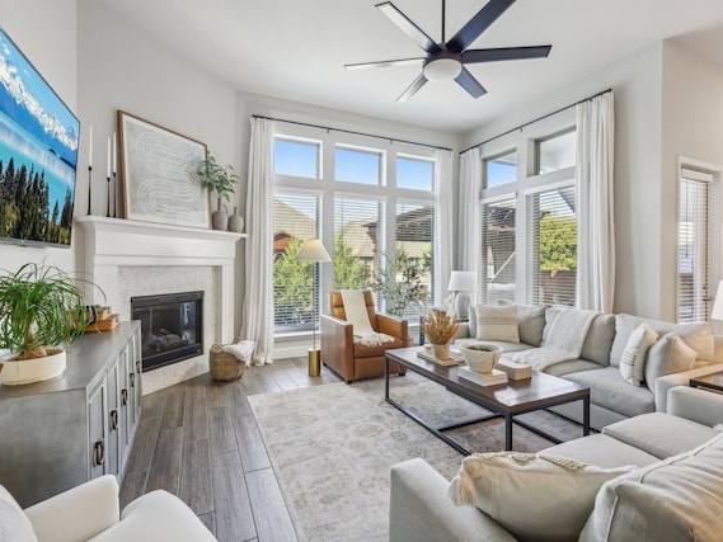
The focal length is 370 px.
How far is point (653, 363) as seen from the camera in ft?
8.18

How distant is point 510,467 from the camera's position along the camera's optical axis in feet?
2.94

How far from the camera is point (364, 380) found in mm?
3939

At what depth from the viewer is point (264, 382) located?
153 inches

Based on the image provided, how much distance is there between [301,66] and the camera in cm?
404

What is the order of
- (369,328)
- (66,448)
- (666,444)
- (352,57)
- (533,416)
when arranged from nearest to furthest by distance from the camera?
(66,448) < (666,444) < (533,416) < (352,57) < (369,328)

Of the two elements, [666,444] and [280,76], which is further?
[280,76]

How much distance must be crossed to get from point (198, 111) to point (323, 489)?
13.0 feet

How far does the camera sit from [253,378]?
403cm

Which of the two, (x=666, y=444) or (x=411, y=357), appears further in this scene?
(x=411, y=357)

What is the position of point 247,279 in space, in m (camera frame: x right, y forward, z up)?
(-1.42, 4.64, -0.11)

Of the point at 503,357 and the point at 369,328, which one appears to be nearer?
the point at 503,357

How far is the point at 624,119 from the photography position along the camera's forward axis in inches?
148

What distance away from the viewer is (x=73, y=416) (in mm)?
1404

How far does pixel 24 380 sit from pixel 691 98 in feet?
18.3

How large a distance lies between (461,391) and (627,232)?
2.79 meters

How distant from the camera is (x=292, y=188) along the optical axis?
16.4 feet

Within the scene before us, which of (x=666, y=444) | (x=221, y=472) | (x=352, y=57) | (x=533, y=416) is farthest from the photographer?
(x=352, y=57)

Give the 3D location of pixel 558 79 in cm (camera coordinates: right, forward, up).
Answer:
(226, 419, 220)

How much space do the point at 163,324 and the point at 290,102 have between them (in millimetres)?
3173

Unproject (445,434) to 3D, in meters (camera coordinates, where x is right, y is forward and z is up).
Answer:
(0.61, 2.68, -1.19)

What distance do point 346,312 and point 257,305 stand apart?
1123 mm

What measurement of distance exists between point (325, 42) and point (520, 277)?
148 inches
